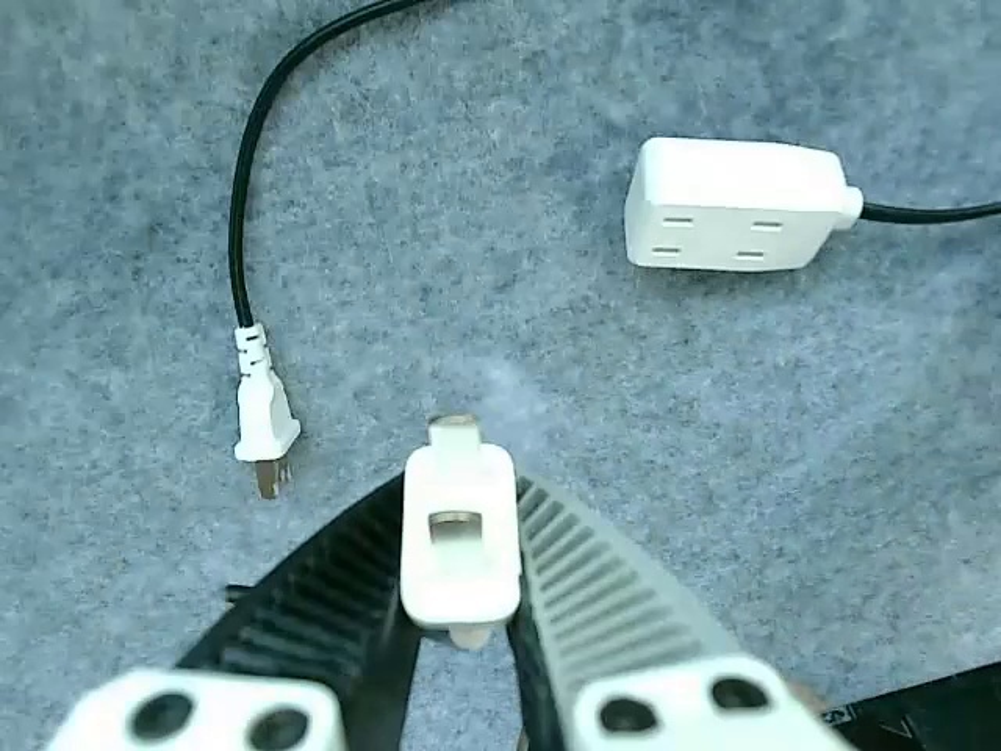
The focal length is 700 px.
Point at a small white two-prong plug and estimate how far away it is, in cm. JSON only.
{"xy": [269, 429], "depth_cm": 20.0}
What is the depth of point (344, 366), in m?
0.213
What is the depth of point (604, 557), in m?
0.099
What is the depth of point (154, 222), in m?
0.195
